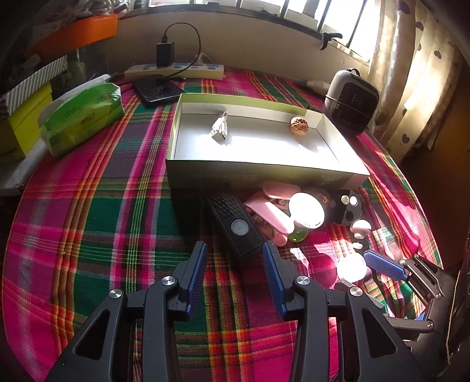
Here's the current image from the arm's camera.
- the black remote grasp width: 25 mm
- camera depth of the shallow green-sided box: 165 mm
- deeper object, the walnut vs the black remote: the walnut
